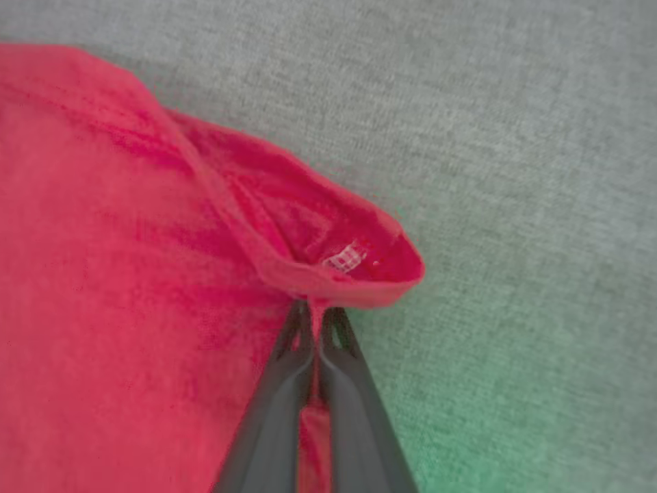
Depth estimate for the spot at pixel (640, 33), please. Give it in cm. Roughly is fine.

Looks like 11 cm.

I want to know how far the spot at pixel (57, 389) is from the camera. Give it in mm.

Looks like 102 mm.

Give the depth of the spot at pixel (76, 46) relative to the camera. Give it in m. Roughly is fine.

That's 0.10 m.

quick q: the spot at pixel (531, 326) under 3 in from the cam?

No

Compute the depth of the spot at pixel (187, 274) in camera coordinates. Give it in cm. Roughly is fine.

It's about 10 cm away.

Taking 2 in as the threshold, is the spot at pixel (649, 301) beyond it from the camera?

Yes

